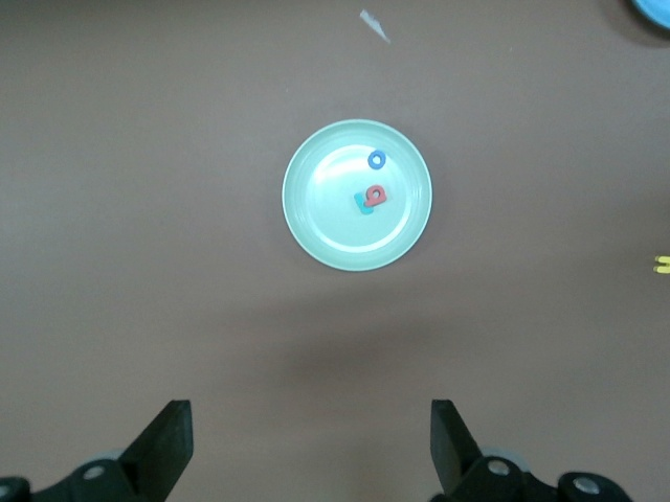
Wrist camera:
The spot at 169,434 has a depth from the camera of 0.129 m.
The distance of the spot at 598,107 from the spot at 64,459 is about 0.924 m.
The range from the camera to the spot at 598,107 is 0.543 m.
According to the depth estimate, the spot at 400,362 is 0.589 m from the camera.
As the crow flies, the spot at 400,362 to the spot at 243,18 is 0.519 m.
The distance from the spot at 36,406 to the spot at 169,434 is 0.638 m.
